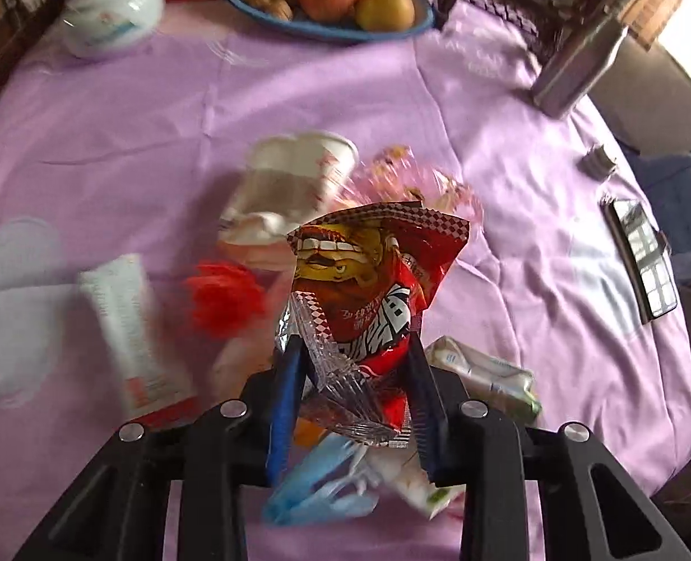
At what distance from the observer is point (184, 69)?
0.924ft

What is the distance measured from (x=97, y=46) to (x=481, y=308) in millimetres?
479

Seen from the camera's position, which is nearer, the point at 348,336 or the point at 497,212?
the point at 348,336

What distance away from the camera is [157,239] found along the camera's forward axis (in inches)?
8.73

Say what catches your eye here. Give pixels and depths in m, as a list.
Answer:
- bench (299, 88): 0.295 m
- red snack wrapper (377, 285): 0.122 m

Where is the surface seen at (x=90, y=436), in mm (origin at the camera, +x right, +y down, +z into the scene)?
(-170, 108, 166)

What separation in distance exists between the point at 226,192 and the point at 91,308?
0.135m

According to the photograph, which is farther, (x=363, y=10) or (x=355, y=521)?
(x=363, y=10)

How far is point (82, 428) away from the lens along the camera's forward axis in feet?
0.546

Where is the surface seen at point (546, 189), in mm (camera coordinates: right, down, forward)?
(223, -98, 327)

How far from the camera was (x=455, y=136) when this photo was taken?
32.0 cm

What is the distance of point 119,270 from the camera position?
0.183m

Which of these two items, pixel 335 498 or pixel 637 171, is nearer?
pixel 335 498

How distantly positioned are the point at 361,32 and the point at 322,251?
1.119ft

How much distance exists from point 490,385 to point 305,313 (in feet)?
0.317

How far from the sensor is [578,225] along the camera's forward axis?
0.321 metres

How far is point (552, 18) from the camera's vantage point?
0.358 m

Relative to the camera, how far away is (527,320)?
263 mm
